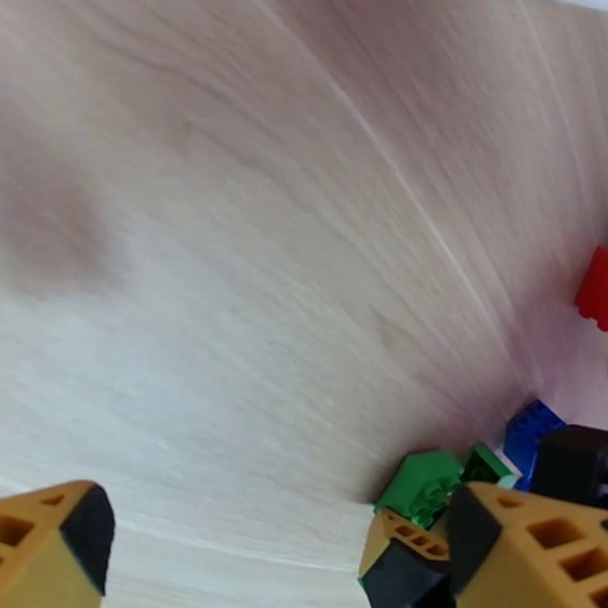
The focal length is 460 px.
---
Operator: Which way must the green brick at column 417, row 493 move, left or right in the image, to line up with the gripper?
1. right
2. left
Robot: 2. left
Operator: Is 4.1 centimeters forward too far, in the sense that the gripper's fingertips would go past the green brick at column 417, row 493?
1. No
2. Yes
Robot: 1. No
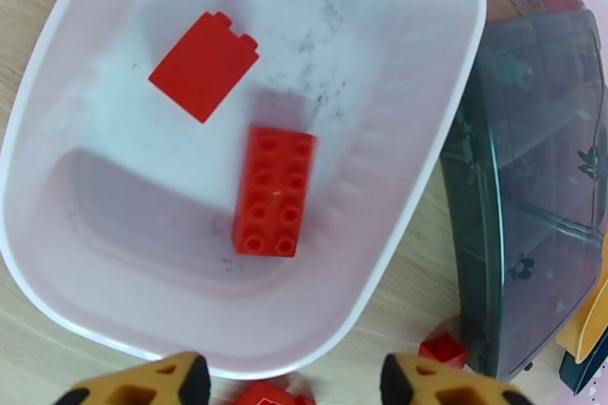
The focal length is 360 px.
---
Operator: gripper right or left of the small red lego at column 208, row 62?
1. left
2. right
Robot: 2. right
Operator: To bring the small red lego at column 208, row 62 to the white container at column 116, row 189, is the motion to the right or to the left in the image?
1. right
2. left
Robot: 2. left
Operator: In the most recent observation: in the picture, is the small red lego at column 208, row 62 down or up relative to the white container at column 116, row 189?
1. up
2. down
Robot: 1. up
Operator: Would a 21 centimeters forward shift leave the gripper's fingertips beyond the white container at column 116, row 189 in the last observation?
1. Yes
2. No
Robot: 1. Yes
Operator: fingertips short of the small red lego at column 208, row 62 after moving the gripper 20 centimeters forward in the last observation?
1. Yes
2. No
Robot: 2. No
